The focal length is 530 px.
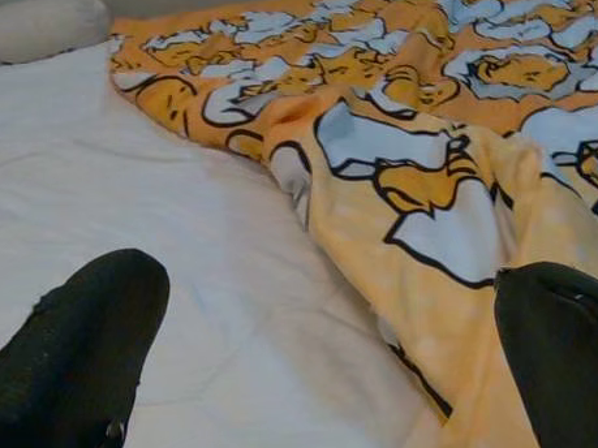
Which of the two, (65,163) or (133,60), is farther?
(133,60)

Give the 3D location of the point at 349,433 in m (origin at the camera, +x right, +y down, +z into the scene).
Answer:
(0.028, 0.117, 0.296)

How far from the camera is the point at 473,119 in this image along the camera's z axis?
0.567 m

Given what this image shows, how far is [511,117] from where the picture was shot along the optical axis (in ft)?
1.833

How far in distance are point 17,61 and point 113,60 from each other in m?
0.278

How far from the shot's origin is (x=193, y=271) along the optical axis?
43.6cm

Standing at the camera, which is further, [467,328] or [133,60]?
[133,60]

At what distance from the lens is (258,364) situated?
345 mm

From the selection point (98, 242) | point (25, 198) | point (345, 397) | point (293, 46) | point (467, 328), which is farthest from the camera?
point (293, 46)

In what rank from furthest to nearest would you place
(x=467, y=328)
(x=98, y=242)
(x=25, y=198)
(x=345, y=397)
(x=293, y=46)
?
(x=293, y=46) > (x=25, y=198) > (x=98, y=242) > (x=345, y=397) > (x=467, y=328)

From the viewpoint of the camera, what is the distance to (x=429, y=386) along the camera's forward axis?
10.80 inches

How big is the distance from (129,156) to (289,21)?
1.725 ft

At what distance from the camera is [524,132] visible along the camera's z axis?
52.3 centimetres

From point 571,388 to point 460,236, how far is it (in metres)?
0.253

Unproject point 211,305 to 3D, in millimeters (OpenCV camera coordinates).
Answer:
(-65, 61, 399)

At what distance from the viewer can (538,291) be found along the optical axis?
8.7 cm

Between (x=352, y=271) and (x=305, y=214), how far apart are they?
7.6 centimetres

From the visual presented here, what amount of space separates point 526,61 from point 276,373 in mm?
570

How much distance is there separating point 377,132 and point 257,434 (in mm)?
272

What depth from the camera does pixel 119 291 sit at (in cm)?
8.3

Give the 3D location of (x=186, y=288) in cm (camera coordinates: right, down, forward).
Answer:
(-8.8, 5.1, 41.9)

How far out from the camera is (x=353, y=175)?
38.4 cm
